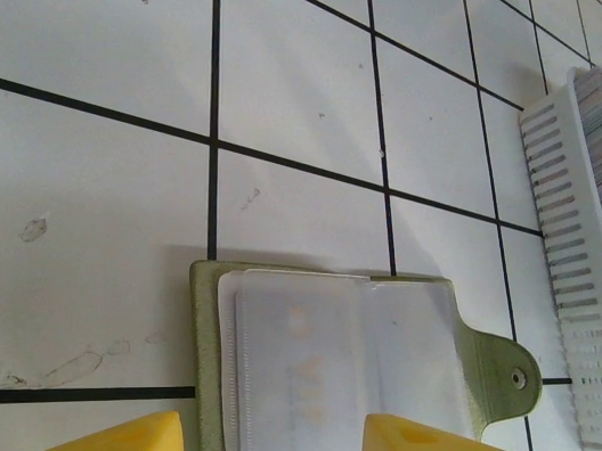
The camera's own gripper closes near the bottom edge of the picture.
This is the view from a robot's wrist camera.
Find: distance between gripper tips and the white slotted tray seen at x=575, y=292. Answer in a sentence.
I estimate 27.4cm.
